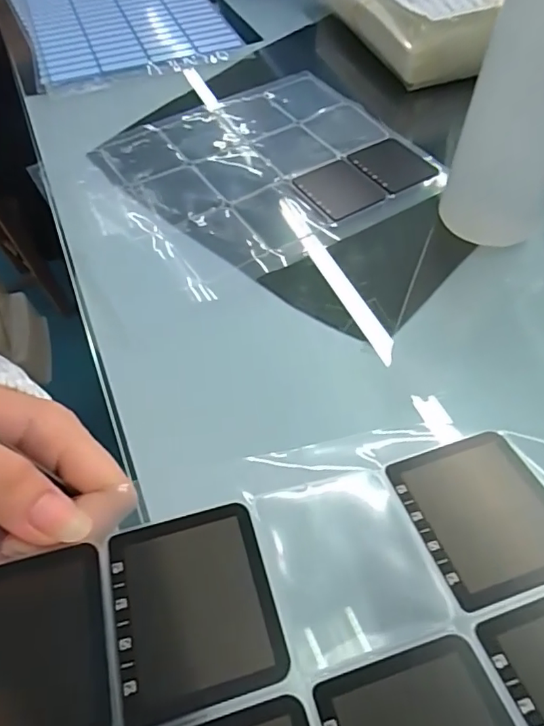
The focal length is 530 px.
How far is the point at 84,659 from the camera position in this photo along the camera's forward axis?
0.550 feet

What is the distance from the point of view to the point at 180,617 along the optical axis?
0.571ft

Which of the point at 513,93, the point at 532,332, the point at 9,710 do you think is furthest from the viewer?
the point at 532,332

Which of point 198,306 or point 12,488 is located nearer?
point 12,488

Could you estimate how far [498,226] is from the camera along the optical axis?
344 millimetres

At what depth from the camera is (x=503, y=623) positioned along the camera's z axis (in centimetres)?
17.2

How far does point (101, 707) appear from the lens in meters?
0.160

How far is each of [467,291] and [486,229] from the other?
0.109m

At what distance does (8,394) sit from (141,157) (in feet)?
0.886

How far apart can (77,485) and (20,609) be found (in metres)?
0.041

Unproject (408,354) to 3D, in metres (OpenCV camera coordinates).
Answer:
(0.126, -0.009, 0.490)

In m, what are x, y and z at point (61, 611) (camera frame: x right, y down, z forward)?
(-0.068, 0.079, 0.174)

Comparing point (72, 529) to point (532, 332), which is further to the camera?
point (532, 332)

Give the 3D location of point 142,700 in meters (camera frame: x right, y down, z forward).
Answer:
(-0.038, 0.097, 0.160)

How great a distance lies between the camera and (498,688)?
6.32 inches

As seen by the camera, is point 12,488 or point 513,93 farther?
point 513,93

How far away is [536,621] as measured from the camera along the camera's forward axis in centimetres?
17.2

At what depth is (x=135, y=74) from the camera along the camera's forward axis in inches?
18.91

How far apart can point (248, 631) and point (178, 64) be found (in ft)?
1.661

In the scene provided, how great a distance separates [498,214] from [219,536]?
0.275 meters

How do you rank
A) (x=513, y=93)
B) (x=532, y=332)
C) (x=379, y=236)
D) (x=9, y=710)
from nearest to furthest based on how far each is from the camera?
(x=9, y=710) → (x=513, y=93) → (x=379, y=236) → (x=532, y=332)

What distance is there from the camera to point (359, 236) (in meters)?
0.356

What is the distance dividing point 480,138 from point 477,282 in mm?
154
